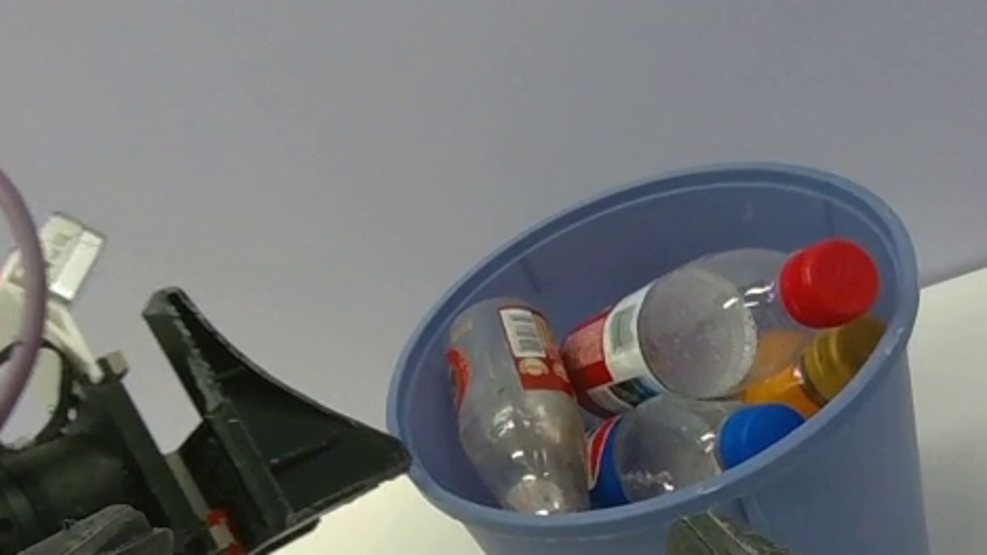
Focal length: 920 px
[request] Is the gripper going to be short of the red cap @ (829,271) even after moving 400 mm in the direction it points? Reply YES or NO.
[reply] NO
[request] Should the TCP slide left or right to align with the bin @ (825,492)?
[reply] Right.
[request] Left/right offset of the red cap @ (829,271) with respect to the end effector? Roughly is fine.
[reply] Probably 151 mm right.
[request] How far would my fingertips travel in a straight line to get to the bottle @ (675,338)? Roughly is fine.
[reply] I estimate 304 mm.
